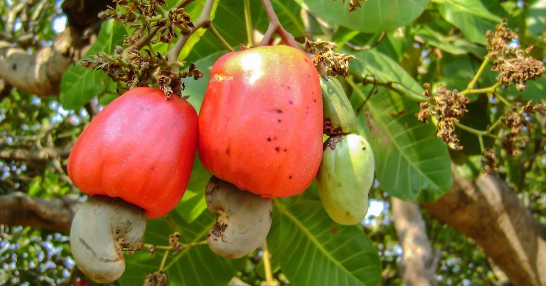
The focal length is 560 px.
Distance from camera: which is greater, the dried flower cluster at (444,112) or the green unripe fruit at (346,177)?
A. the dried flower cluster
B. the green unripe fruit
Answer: A
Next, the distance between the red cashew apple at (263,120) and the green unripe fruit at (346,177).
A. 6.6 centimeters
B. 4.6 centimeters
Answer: B
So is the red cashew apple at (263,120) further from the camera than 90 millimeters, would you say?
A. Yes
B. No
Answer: A
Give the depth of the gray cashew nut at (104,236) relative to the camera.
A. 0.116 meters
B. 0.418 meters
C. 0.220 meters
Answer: C
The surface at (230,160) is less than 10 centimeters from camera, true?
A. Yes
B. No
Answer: B
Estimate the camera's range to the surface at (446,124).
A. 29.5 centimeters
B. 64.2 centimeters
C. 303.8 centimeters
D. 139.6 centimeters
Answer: A
